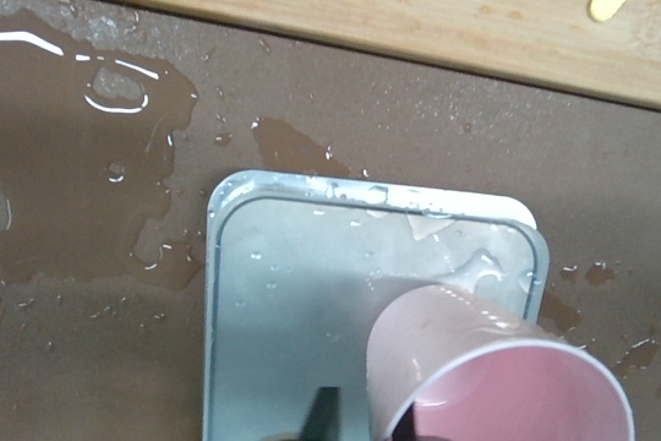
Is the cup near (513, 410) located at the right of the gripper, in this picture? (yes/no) yes
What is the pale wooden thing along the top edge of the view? A wooden board
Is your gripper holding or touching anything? It's unclear; possibly the pink cup's rim.
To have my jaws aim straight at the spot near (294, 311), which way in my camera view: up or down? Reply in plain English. Should be up.
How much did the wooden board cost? I can't tell its price from the photo.
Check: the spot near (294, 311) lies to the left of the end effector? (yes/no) yes
